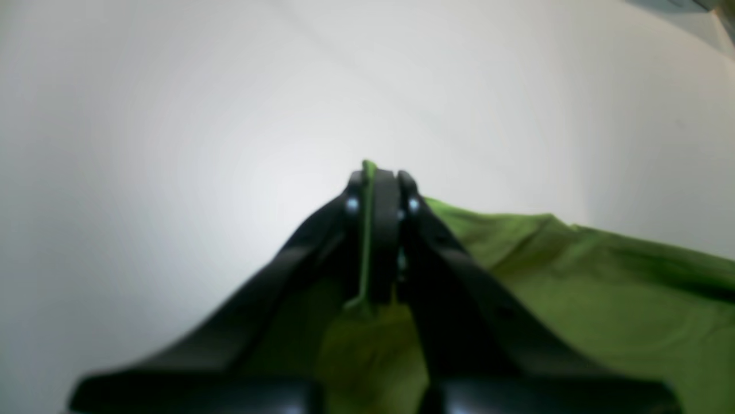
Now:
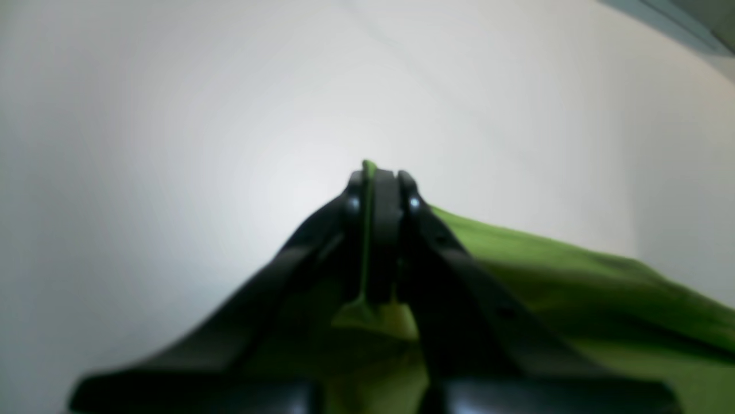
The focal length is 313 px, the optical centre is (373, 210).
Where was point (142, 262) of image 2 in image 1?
[106, 310]
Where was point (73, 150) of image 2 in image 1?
[27, 206]
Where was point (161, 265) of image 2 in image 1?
[125, 311]
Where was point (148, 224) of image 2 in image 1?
[108, 272]
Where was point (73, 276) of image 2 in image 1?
[40, 333]
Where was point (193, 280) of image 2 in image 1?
[157, 322]
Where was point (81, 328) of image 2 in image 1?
[54, 382]
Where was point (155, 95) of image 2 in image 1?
[102, 139]
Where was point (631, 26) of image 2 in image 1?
out of view
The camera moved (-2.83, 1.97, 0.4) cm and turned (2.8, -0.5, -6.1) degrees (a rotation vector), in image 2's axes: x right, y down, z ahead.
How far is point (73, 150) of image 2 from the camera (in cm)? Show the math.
Same point in image 1: (27, 206)
Lens distortion: too large to triangulate
Depth by eye ≈ 17.8 cm
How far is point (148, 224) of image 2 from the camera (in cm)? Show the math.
Same point in image 1: (108, 272)
Lens distortion: small
Corrected for the turn = (108, 272) rotated by (-2.8, 0.5, 6.1) degrees = (104, 259)
Parallax in x = 104 − 148 = -44 px
Pixels from centre = 104 − 373 = -269 px
Depth = (focal length × move right − pixels from centre × move ahead) / parallax = (313 × (-2.83) − (-269) × 0.4) / (-44) = (-885.79 − (-107.6)) / (-44) = -778.19 / (-44) = 17.7 cm
